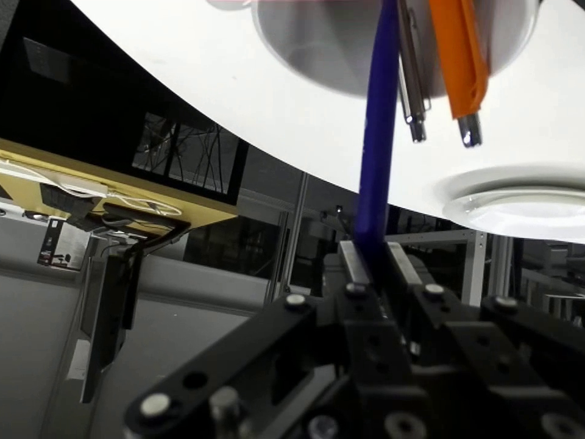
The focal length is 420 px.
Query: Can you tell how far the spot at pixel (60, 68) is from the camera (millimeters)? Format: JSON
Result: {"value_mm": 1106}
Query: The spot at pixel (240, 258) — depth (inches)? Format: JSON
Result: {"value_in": 193.1}
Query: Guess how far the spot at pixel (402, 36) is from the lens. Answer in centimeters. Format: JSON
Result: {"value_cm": 16.1}
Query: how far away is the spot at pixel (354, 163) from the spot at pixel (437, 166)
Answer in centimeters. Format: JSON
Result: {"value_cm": 10.6}
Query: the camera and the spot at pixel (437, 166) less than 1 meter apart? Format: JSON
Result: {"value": true}
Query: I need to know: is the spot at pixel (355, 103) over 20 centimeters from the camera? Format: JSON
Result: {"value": true}
